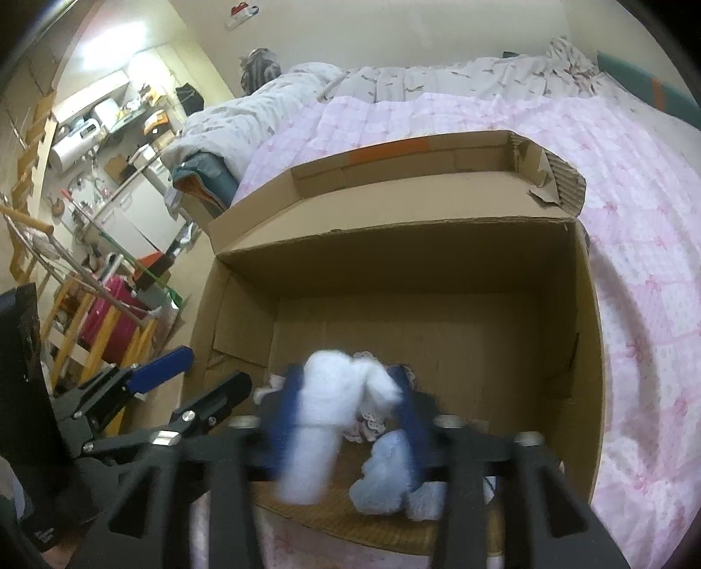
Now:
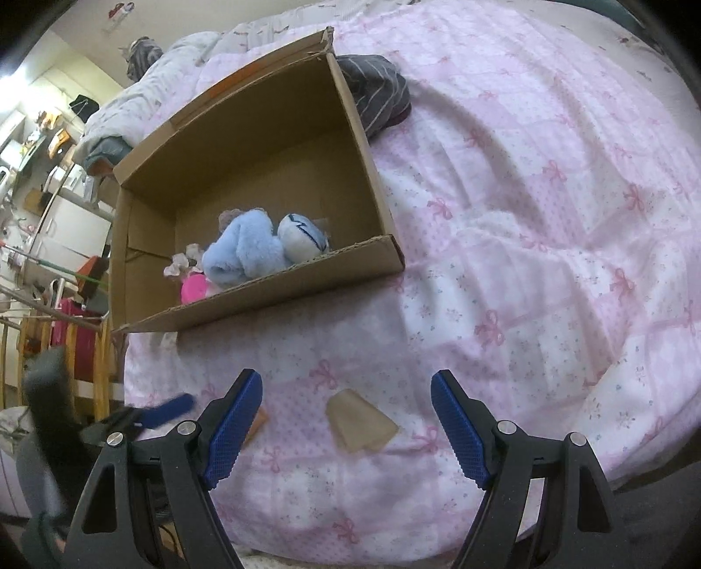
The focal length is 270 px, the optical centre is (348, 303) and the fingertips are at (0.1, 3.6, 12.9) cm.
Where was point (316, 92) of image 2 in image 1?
[537, 255]
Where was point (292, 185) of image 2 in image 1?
[450, 351]
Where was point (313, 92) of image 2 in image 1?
[532, 254]
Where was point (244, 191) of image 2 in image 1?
[385, 327]
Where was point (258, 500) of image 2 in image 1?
out of view
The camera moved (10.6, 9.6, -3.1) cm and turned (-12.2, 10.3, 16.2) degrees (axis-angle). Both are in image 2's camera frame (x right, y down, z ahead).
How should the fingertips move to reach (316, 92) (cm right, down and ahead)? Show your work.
Same point in image 1: (537, 255)
Lens distortion: too large to triangulate
Depth ≈ 18.9 cm
Right of the camera ≈ -2.9 cm
Down from the camera ≈ -19.3 cm
From the fingertips = (right, down, depth) − fingertips = (-2.9, -19.3, 18.9) − (0.1, 3.6, 12.9) = (-3.0, -22.9, 6.0) cm
If I closed now, would that point be between the fingertips? no
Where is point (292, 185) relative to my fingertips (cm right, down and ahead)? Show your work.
Same point in image 1: (450, 351)
Lens distortion: too large to triangulate
Depth ≈ 25.6 cm
Right of the camera ≈ -5.8 cm
Down from the camera ≈ -12.2 cm
From the fingertips = (right, down, depth) − fingertips = (-5.8, -12.2, 25.6) − (0.1, 3.6, 12.9) = (-5.9, -15.8, 12.7) cm
If I closed now, would that point be between the fingertips? no
